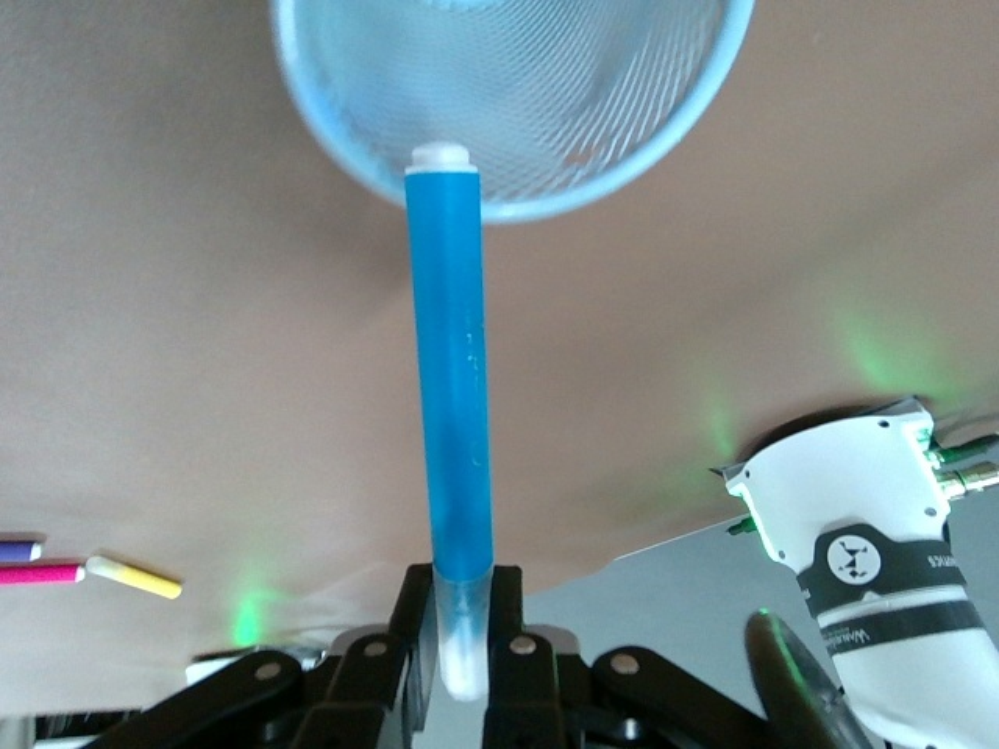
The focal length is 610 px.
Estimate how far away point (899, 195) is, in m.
0.30
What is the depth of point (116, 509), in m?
0.49
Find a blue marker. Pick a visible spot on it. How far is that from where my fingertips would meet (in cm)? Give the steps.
Where the fingertips would meet: pixel (463, 596), depth ≈ 16.4 cm
Blue marker: pixel (451, 404), depth ≈ 12.7 cm
Forward = object depth − fingertip depth = 12.7 − 16.4 = -3.7 cm
Right of the fingertips ≈ 0.0 cm
Down from the fingertips ≈ -5.4 cm
Distance = √(forward² + right² + down²) = √((-3.7)² + 0.0² + (-5.4)²) = 6.5 cm
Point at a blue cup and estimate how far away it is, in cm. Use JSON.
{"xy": [517, 92], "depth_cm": 15.9}
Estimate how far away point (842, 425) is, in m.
0.51
